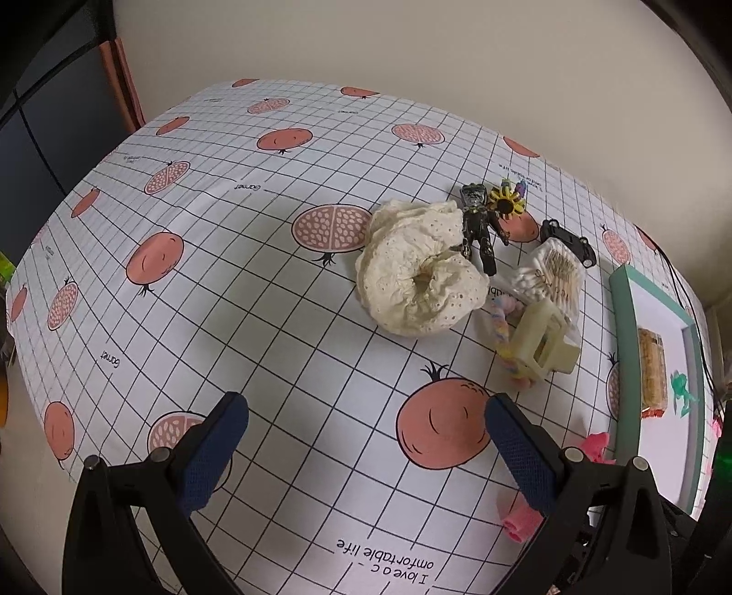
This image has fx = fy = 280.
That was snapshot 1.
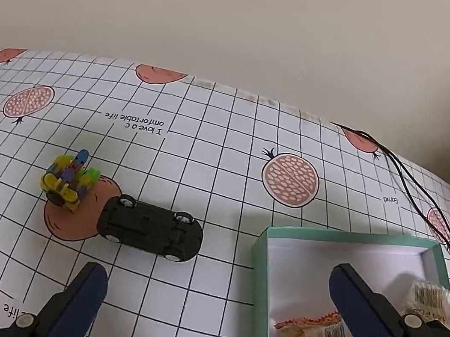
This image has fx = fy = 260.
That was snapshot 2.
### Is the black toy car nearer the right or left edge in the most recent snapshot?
Left

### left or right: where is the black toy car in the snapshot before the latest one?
Right

